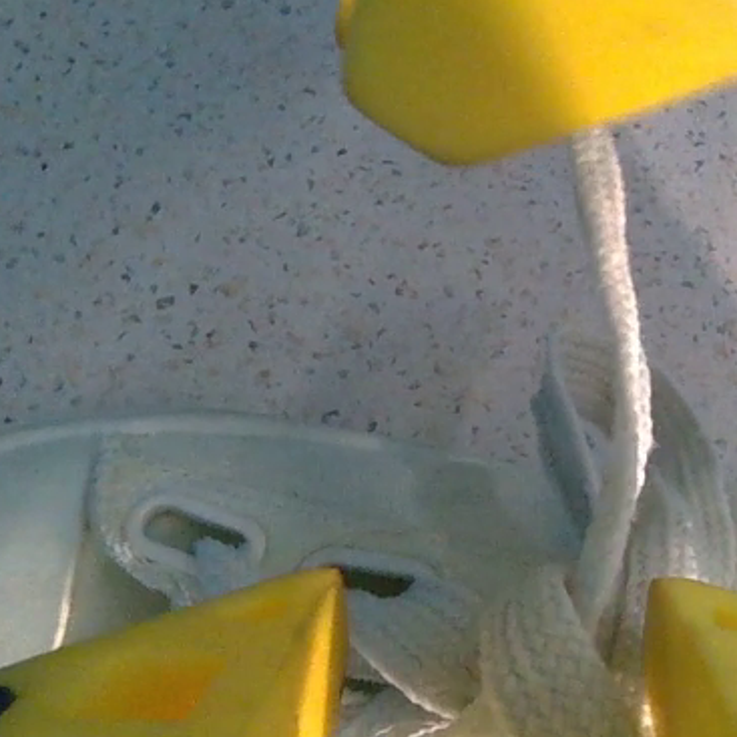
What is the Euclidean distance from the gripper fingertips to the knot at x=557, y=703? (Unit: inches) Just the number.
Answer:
0.5
